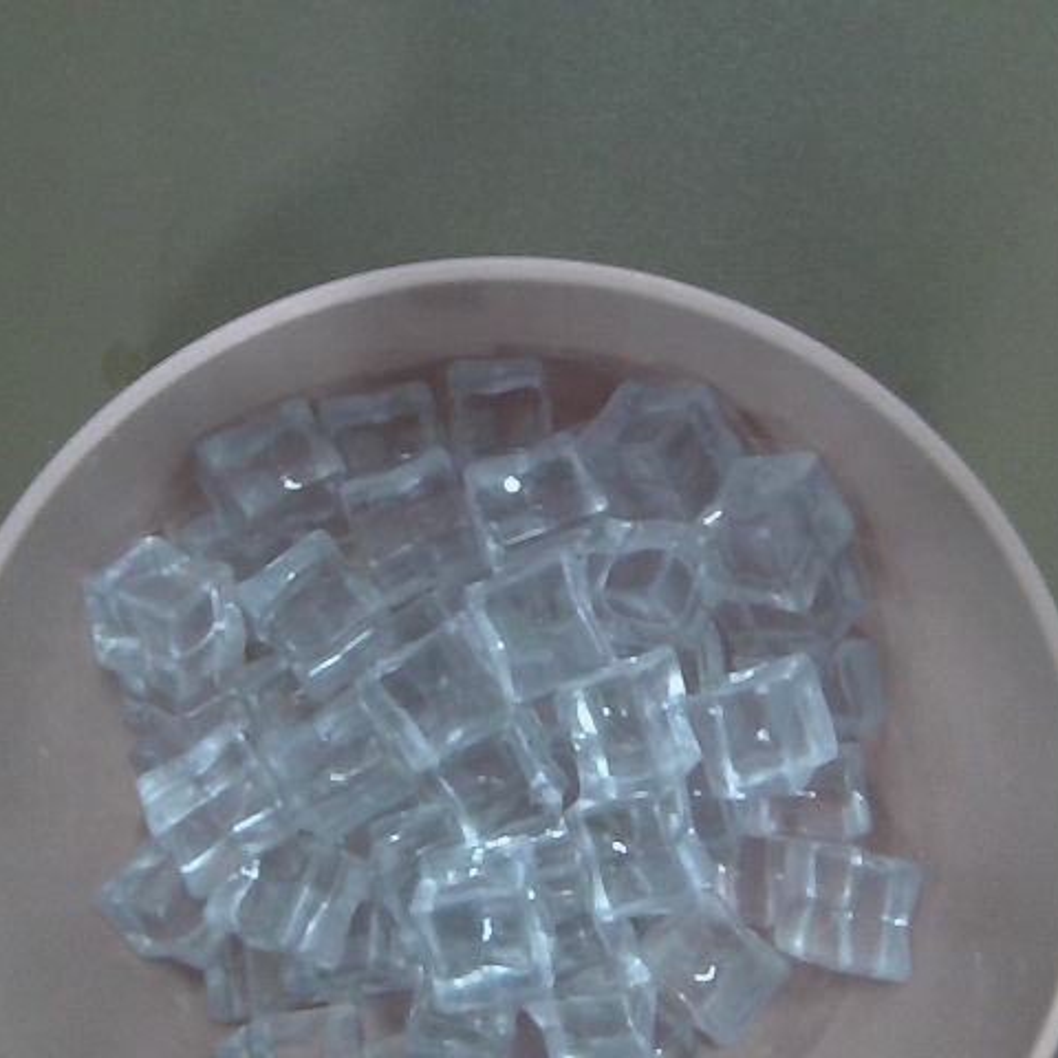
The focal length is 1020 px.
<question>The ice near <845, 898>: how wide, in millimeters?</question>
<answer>Roughly 26mm</answer>
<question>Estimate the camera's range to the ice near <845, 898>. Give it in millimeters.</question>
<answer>Roughly 217mm</answer>
